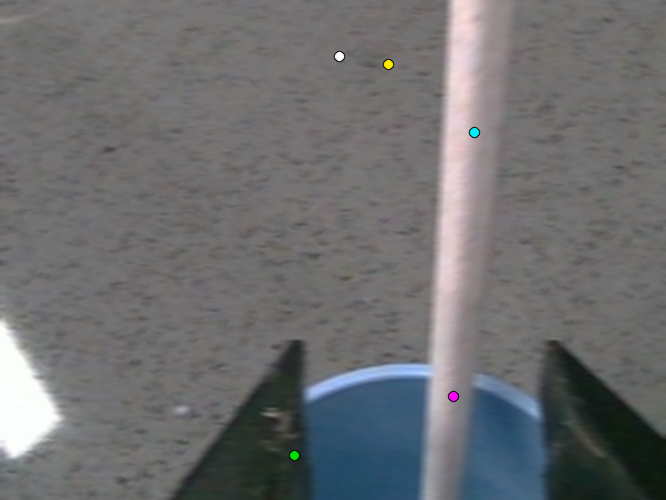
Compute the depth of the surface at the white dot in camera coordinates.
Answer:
around 353 millimetres
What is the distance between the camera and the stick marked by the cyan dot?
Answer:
around 77 millimetres
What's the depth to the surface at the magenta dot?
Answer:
around 97 millimetres
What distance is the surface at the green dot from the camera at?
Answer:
around 84 millimetres
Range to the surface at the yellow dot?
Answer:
around 343 millimetres
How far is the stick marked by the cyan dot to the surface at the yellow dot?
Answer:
around 275 millimetres
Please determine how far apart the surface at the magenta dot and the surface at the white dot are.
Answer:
around 276 millimetres
